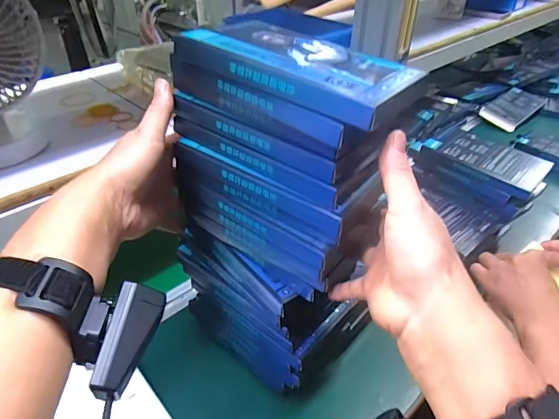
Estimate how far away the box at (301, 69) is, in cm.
30.5
